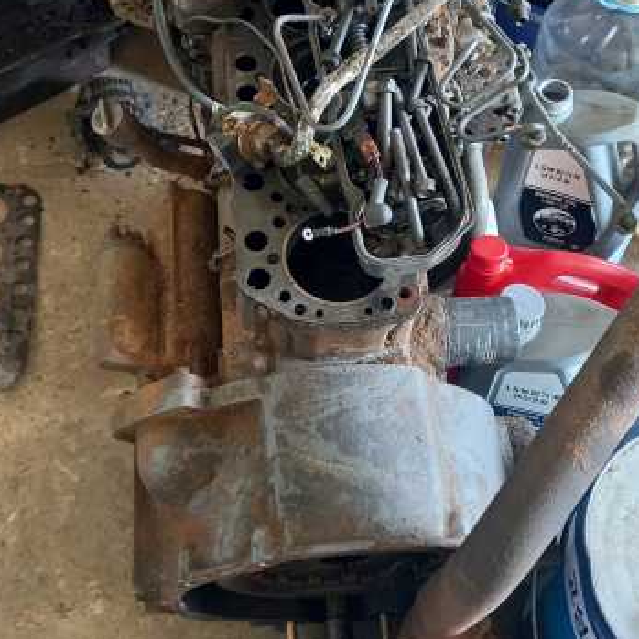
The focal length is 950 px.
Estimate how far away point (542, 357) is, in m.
1.159
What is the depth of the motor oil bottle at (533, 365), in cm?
121.9
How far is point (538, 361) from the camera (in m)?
1.159
